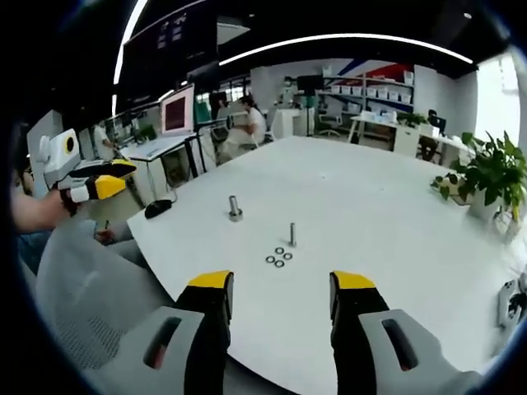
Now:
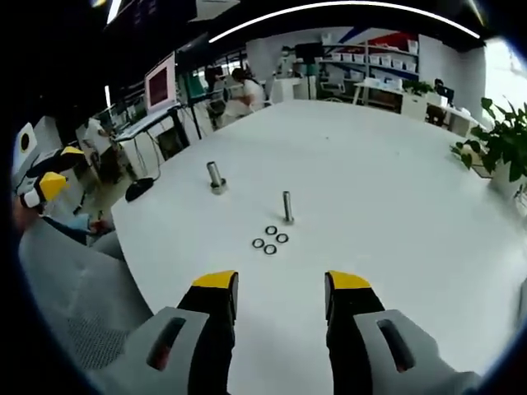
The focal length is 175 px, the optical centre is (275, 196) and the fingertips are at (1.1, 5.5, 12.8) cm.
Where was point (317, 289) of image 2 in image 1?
[320, 298]
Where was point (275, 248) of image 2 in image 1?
[283, 263]
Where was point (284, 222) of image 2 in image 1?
[289, 245]
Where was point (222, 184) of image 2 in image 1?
[239, 214]
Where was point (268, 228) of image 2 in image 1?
[277, 249]
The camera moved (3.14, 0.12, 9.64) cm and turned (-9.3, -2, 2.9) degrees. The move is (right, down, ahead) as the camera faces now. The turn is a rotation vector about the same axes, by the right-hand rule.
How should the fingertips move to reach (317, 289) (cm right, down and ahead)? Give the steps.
Same point in image 1: (320, 298)
Lens distortion: too large to triangulate
Depth ≈ 17.8 cm
Right of the camera ≈ 4.9 cm
Down from the camera ≈ 10.7 cm
From the fingertips = (right, down, depth) − fingertips = (4.9, 10.7, 17.8) − (1.1, 5.5, 12.8) = (3.8, 5.2, 5.0) cm
Would closing now pinch that exact spot? no
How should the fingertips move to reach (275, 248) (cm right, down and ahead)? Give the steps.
Same point in image 1: (283, 263)
Lens distortion: too large to triangulate
Depth ≈ 22.9 cm
Right of the camera ≈ 0.0 cm
Down from the camera ≈ 7.0 cm
From the fingertips = (right, down, depth) − fingertips = (0.0, 7.0, 22.9) − (1.1, 5.5, 12.8) = (-1.1, 1.5, 10.1) cm
Would closing now pinch that exact spot? no
